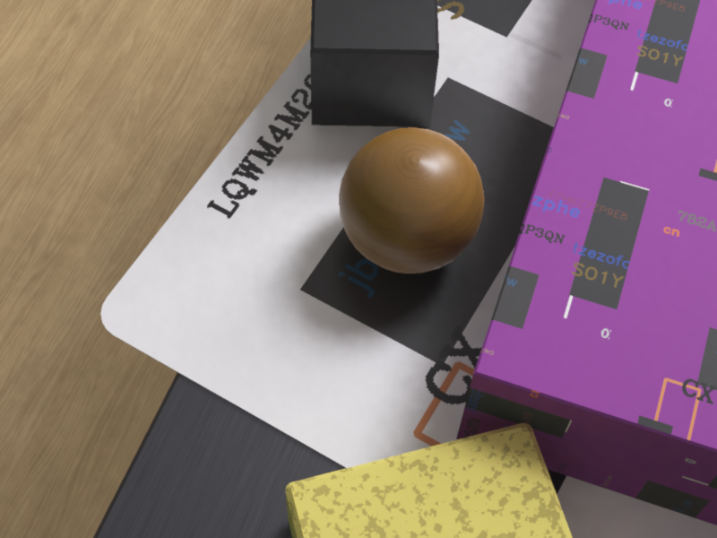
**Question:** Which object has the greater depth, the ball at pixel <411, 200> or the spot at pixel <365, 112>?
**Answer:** Between the ball at pixel <411, 200> and the spot at pixel <365, 112>, the more distant from the lens is the spot at pixel <365, 112>.

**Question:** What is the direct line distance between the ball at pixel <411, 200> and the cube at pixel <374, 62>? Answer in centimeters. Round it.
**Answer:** Between the ball at pixel <411, 200> and the cube at pixel <374, 62>, the distance is 7 centimetres.

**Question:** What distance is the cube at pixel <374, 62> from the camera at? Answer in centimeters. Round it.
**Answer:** The cube at pixel <374, 62> lies at roughly 48 centimetres from the camera.

